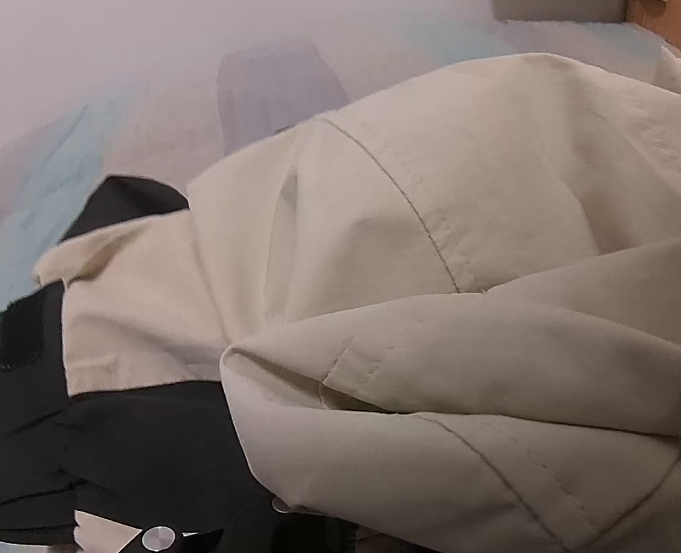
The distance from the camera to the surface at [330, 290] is 10.1 centimetres.
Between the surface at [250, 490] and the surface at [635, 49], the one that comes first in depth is the surface at [250, 490].
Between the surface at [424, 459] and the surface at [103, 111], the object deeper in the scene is the surface at [103, 111].
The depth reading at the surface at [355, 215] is 10.2 centimetres.
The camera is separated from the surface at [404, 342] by 6.6 centimetres.
